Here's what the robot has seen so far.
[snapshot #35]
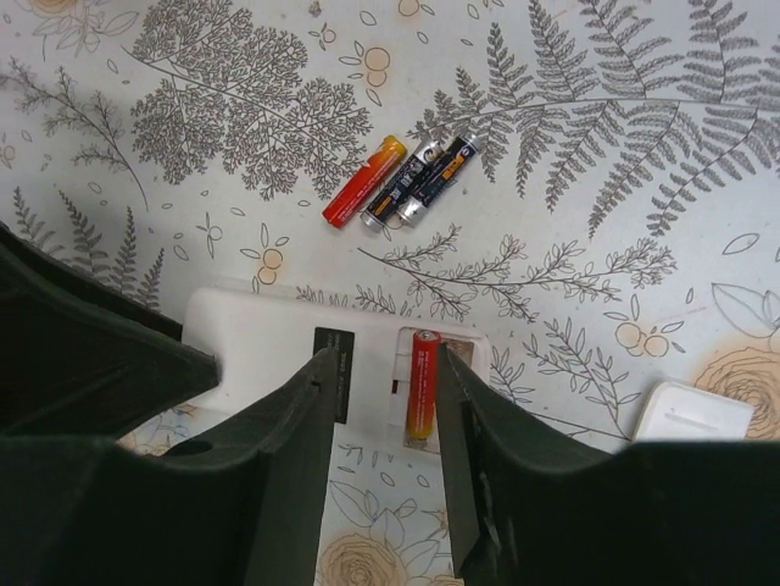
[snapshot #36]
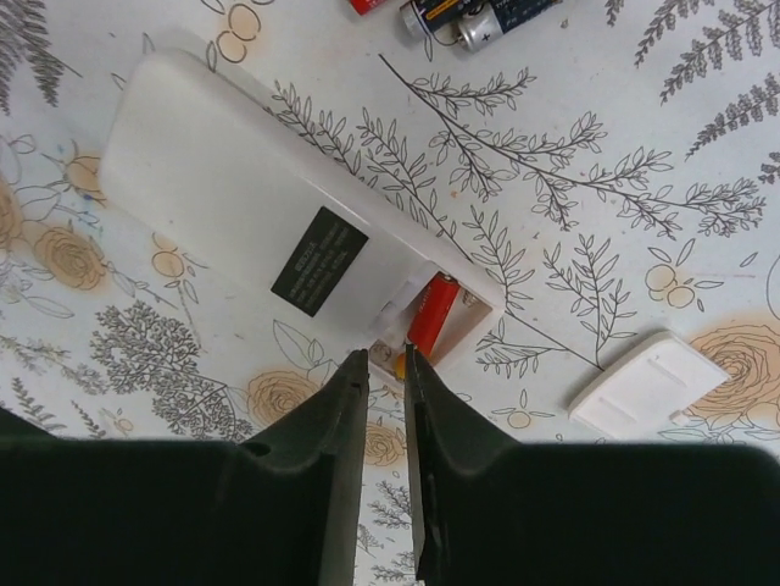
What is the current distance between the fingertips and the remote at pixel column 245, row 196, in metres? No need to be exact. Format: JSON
{"answer_m": 0.07}
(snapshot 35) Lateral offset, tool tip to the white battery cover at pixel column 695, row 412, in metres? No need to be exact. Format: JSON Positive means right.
{"right_m": 0.11}
